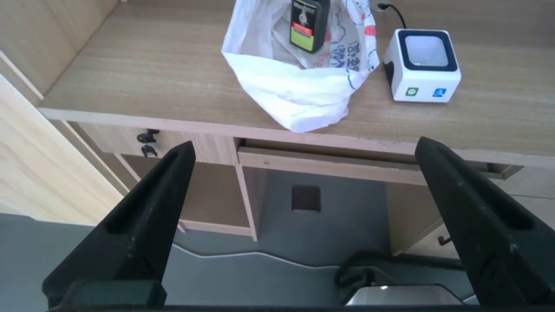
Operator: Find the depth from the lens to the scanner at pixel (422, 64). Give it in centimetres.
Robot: 44.3 cm.
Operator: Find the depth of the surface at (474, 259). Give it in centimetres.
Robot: 9.0 cm.
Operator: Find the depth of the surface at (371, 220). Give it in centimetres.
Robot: 109.2 cm.
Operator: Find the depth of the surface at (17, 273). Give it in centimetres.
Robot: 97.0 cm.
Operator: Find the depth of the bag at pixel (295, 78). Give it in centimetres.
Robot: 39.6 cm.
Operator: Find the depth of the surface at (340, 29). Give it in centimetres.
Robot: 55.1 cm.
